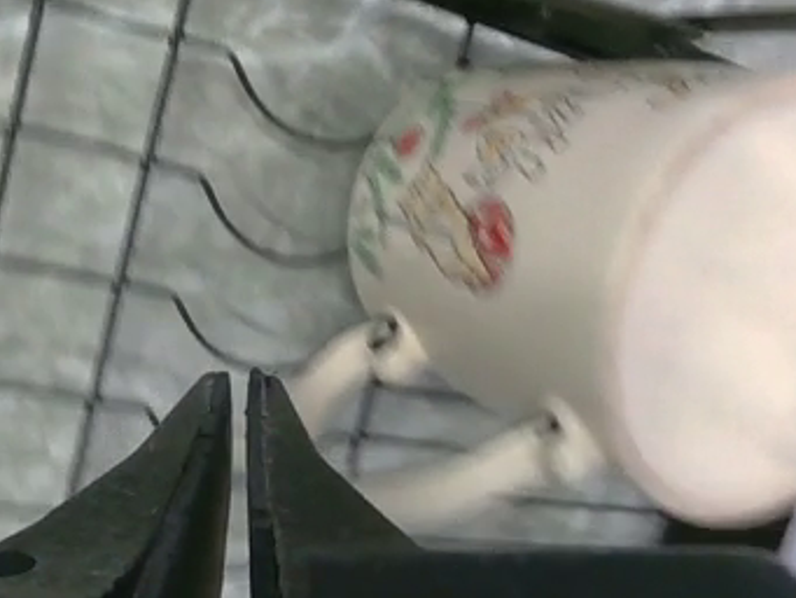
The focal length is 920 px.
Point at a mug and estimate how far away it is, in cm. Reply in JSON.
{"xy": [664, 260], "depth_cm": 18.9}
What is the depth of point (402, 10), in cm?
29.2
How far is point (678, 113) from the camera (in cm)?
19.2
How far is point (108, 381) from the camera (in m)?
0.288
